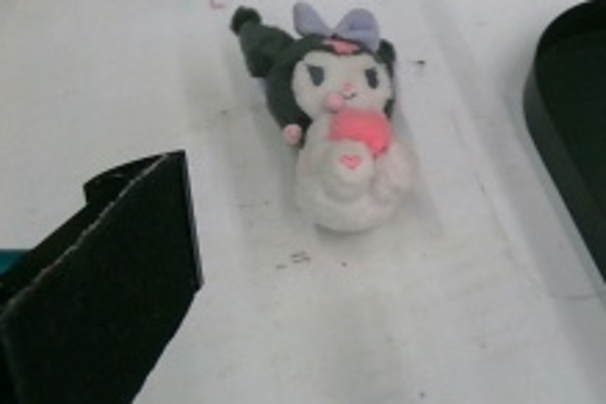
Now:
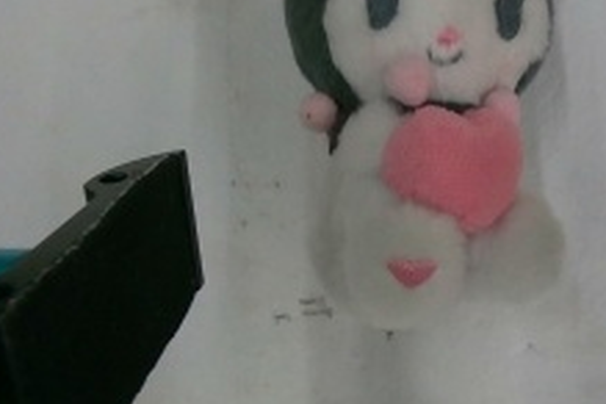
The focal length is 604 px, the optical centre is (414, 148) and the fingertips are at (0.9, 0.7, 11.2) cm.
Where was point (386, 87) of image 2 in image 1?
[324, 106]
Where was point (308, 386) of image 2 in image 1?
[303, 298]
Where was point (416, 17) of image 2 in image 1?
[333, 79]
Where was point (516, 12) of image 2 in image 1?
[374, 78]
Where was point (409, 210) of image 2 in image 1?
[345, 141]
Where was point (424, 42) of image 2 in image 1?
[338, 89]
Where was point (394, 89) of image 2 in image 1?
[328, 105]
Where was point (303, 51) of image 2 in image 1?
[281, 107]
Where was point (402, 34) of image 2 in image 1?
[328, 86]
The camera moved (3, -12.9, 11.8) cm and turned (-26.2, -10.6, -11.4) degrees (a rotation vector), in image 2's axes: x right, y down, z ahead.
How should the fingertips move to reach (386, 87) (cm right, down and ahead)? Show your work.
Match in image 1: (324, 106)
Lens distortion: small
Without the rotation = (324, 106) rotated by (26.2, 10.6, 11.4) degrees = (475, -209)
Parallax in y = -209 - 87 = -296 px
Pixels from centre = -209 - 148 = -357 px
Depth = (focal length * move down - pixels from centre * move ahead) / parallax = (604 * (-12.9) - (-357) * 11.8) / (-296) = (-7791.6 - (-4212.6)) / (-296) = -3579 / (-296) = 12.1 cm
Right of the camera = (x - centre x) * depth / focal length = (386 - 414) * 12.1 / 604 = -0.6 cm
Down from the camera = (y - centre y) * depth / focal length = (87 - 148) * 12.1 / 604 = -1.2 cm
From the fingertips = (right, down, depth) - fingertips = (-0.6, -1.2, 12.1) - (0.9, 0.7, 11.2) = (-1.5, -1.9, 0.9) cm
Between the fingers? maybe
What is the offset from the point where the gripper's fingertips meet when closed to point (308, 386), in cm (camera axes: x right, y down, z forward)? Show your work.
Match in image 1: (303, 298)
Lens distortion: small
Without the rotation = (303, 298) rotated by (26.2, 10.6, 11.4) degrees = (418, 4)
Parallax in y = 4 - 386 = -382 px
Pixels from centre = 4 - 148 = -144 px
Depth = (focal length * move down - pixels from centre * move ahead) / parallax = (604 * (-12.9) - (-144) * 11.8) / (-382) = (-7791.6 - (-1699.2)) / (-382) = -6092.4 / (-382) = 15.9 cm
Right of the camera = (x - centre x) * depth / focal length = (308 - 414) * 15.9 / 604 = -2.8 cm
Down from the camera = (y - centre y) * depth / focal length = (386 - 148) * 15.9 / 604 = 6.3 cm
From the fingertips = (right, down, depth) - fingertips = (-2.8, 6.3, 15.9) - (0.9, 0.7, 11.2) = (-3.7, 5.6, 4.7) cm
Between the fingers? no
